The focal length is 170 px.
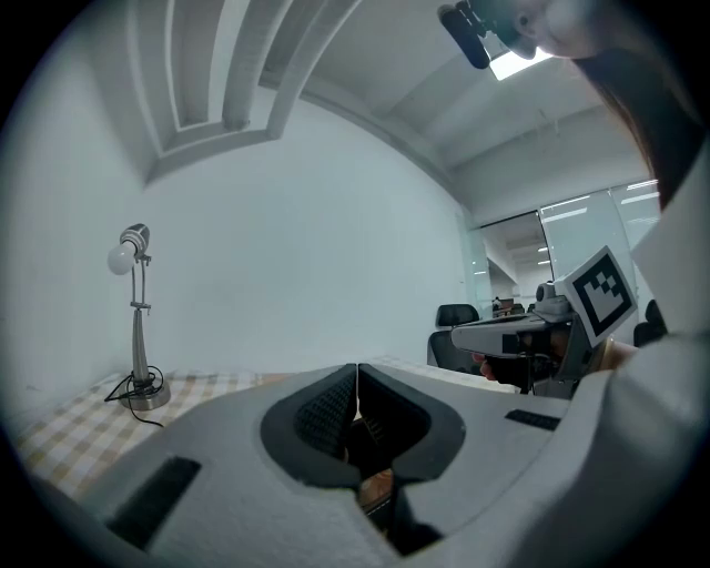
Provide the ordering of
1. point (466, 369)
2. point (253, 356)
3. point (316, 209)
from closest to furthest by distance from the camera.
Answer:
point (253, 356), point (316, 209), point (466, 369)

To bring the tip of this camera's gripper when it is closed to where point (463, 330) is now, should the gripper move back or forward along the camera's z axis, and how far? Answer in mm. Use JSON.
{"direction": "forward", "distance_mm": 52}

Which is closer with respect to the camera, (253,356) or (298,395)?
(298,395)

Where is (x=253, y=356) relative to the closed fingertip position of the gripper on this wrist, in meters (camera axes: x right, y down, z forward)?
(-0.382, 0.222, 0.421)

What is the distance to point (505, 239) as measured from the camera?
4180 millimetres

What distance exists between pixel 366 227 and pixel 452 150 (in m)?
2.552

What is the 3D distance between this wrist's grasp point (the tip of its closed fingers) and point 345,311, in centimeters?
67.0

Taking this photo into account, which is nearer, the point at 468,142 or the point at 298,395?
the point at 298,395

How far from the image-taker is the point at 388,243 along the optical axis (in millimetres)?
1003

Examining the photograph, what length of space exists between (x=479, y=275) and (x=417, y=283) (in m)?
1.396

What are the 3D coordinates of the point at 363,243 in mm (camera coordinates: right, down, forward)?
(45, -210, 889)

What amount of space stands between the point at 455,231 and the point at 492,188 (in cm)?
135.8

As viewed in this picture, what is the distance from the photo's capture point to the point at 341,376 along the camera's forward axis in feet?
0.281

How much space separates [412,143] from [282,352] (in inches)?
104.83

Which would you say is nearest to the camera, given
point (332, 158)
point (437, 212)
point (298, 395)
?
point (298, 395)

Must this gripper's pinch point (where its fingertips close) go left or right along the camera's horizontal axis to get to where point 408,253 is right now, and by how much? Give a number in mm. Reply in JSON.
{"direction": "right", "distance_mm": 360}

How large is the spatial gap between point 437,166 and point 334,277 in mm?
2669

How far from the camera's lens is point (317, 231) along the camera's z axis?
0.749m

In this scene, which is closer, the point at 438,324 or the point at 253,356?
the point at 253,356

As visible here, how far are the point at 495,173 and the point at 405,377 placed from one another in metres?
3.257

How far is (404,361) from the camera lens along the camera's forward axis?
75.8cm

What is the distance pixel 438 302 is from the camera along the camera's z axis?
123.7cm

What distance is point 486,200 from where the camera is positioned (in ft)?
6.753

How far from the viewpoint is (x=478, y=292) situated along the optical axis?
1.758m

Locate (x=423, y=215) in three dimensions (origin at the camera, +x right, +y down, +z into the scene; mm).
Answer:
(579, -565, 1305)

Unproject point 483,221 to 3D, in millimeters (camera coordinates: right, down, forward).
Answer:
(1999, -953, 2148)

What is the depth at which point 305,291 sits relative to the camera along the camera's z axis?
0.681 metres
